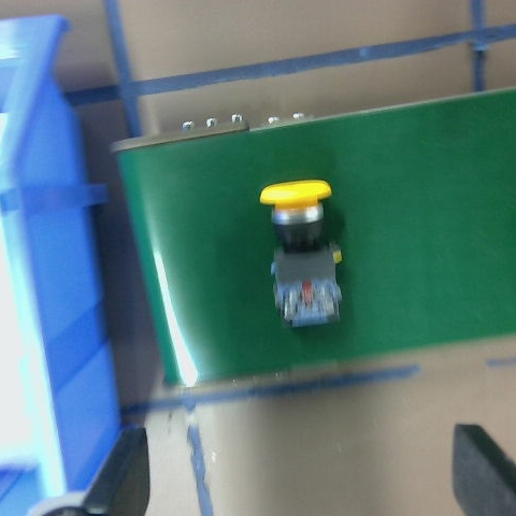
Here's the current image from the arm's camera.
Distance from the claw tips to the yellow cap at x=294, y=194 is estimated at 150 millimeters.
